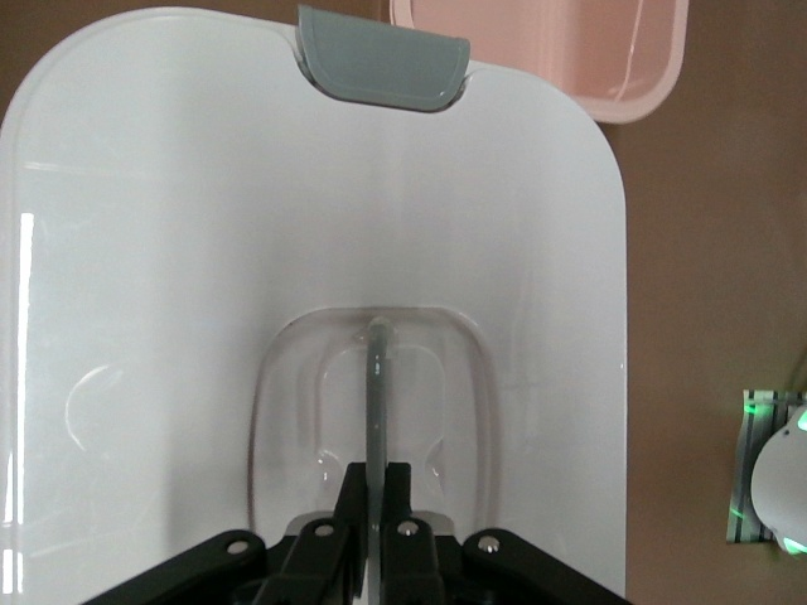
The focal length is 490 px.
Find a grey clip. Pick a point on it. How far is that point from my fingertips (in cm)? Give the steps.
Where the fingertips would meet: at (376, 492), depth ~ 16.4 cm
Grey clip: at (359, 59), depth ~ 17.9 cm
Ahead = object depth - fingertip depth = 17.9 - 16.4 = 1.5 cm
Right of the fingertips ~ -0.7 cm
Down from the fingertips ~ -15.4 cm
Distance = sqrt(ahead**2 + right**2 + down**2) = sqrt(1.5**2 + (-0.7)**2 + (-15.4)**2) = 15.5 cm
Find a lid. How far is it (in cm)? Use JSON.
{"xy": [197, 201], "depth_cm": 16.8}
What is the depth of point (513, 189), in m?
0.195
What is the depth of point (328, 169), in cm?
18.1
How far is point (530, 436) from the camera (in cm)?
19.7
